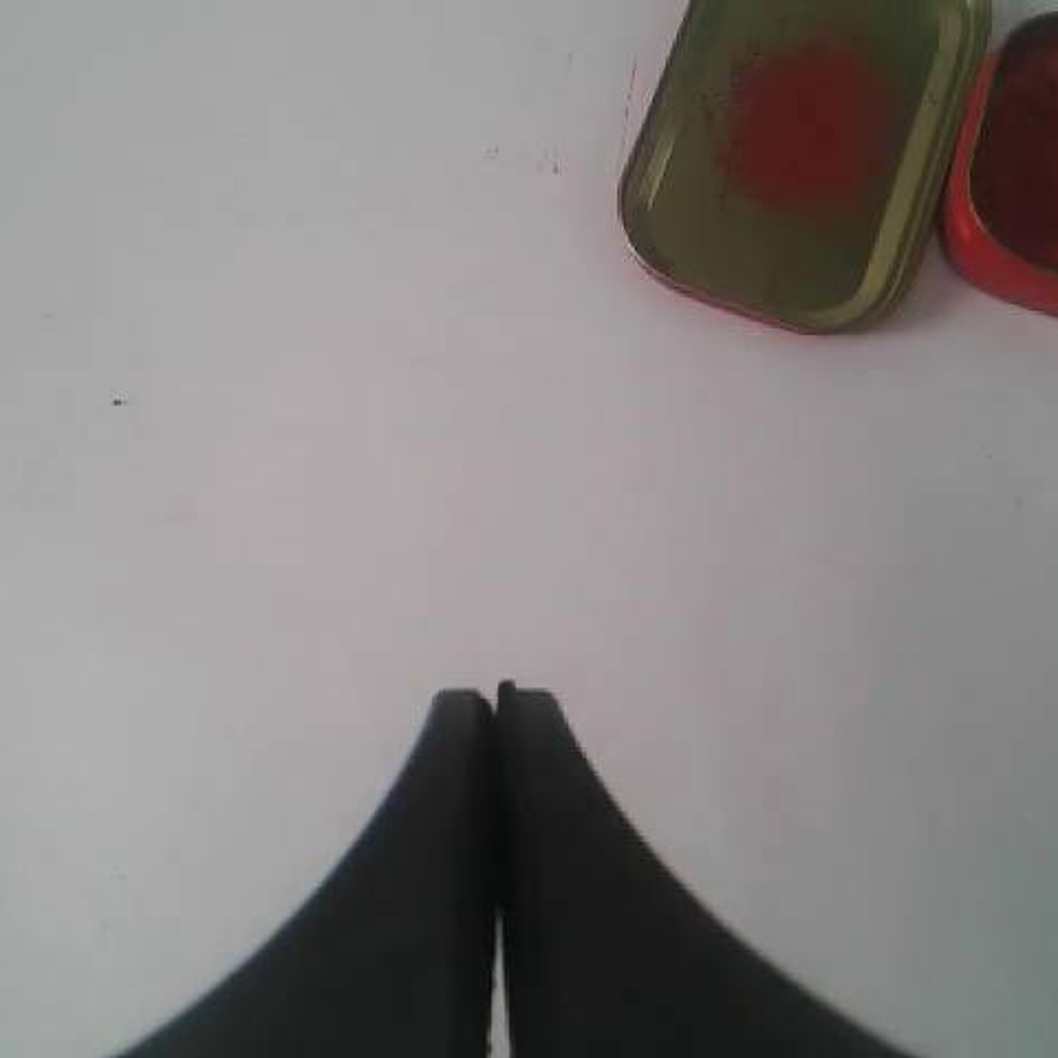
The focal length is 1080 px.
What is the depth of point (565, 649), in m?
0.315
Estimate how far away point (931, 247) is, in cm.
34.6
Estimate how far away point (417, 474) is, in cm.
32.7
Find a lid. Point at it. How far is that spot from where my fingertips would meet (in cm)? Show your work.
Where the fingertips would meet: pixel (491, 770), depth ≈ 12.0 cm
Lid: pixel (792, 155), depth ≈ 34.6 cm
Ahead = object depth - fingertip depth = 34.6 - 12.0 = 22.6 cm
Right of the fingertips ≈ 9.9 cm
Down from the fingertips ≈ -13.5 cm
Straight-line distance = √(ahead² + right² + down²) = √(22.6² + 9.9² + (-13.5)²) = 28.1 cm
